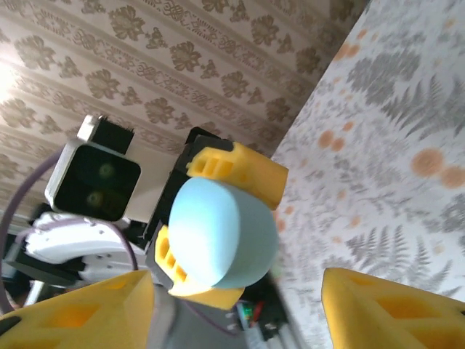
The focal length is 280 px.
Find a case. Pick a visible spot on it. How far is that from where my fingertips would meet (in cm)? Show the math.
Where the fingertips would meet: pixel (238, 282), depth: about 9.3 cm
Case: pixel (221, 231), depth: about 10.3 cm
Forward = object depth - fingertip depth = 10.3 - 9.3 = 1.0 cm
Right of the fingertips: about -0.6 cm
Down from the fingertips: about -1.5 cm
Total distance = sqrt(forward^2 + right^2 + down^2) = sqrt(1.0^2 + (-0.6)^2 + (-1.5)^2) = 1.9 cm
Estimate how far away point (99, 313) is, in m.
0.065
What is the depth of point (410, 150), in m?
0.406
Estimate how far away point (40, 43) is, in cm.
57.2
